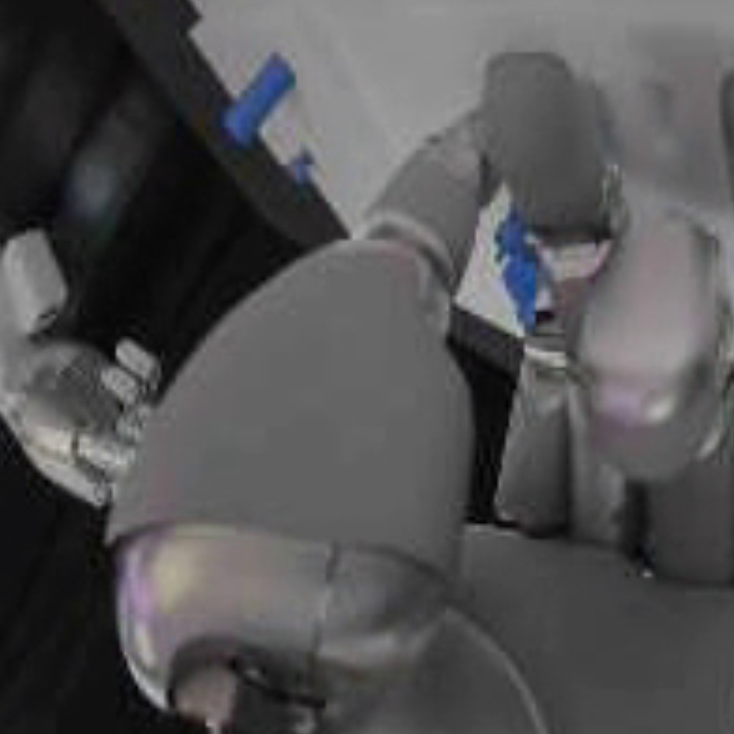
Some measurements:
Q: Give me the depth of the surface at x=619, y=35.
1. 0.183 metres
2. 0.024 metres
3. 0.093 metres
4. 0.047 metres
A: 3.
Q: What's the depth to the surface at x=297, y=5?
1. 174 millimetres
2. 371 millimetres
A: 1.
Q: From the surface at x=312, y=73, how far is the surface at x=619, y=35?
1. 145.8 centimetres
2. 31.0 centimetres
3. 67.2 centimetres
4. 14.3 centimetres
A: 4.
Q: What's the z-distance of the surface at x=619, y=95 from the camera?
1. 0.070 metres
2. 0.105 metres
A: 2.
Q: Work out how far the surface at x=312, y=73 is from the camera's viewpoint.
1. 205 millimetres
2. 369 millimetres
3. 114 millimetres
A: 1.
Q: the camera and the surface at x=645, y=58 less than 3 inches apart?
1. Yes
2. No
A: 2.
